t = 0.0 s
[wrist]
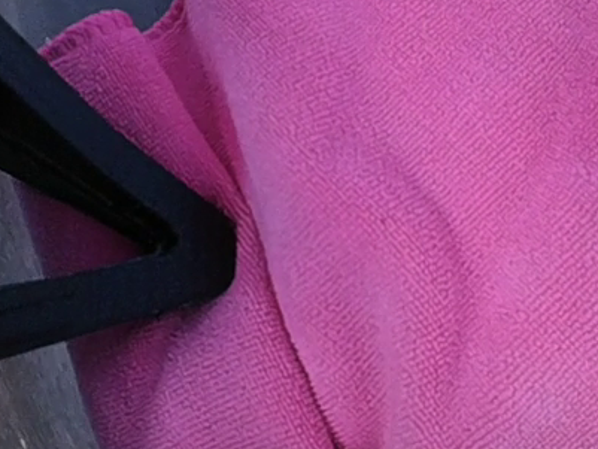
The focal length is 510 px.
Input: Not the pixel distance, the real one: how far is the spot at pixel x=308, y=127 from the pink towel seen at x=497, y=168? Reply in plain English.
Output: Straight line: 40 mm.
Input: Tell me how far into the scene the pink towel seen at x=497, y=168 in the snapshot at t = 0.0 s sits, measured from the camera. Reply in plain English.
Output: Roughly 95 mm from the viewpoint.
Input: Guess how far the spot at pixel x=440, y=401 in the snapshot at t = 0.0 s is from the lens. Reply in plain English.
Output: Somewhere near 87 mm.
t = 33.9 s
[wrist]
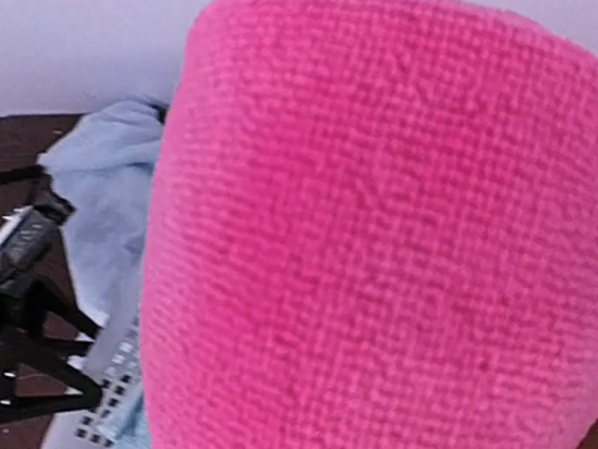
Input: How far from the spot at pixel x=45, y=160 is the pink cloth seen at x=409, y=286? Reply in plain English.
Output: Straight line: 566 mm.
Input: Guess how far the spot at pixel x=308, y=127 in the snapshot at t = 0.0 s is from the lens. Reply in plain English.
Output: Close to 104 mm.
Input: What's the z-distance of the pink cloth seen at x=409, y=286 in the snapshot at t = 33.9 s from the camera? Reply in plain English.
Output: About 52 mm from the camera.
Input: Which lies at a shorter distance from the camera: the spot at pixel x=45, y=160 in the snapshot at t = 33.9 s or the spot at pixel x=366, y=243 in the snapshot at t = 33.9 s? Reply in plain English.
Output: Should be the spot at pixel x=366, y=243 in the snapshot at t = 33.9 s.
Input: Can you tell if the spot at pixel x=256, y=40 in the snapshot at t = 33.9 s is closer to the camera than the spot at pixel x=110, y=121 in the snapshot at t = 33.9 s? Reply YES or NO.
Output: YES
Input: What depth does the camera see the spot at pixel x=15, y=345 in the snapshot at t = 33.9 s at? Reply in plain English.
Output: Around 262 mm.
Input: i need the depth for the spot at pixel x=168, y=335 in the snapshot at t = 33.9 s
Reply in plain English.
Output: Close to 62 mm.
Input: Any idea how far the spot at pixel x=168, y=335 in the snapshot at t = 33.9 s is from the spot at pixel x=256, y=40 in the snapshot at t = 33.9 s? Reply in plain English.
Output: About 38 mm, straight-line.
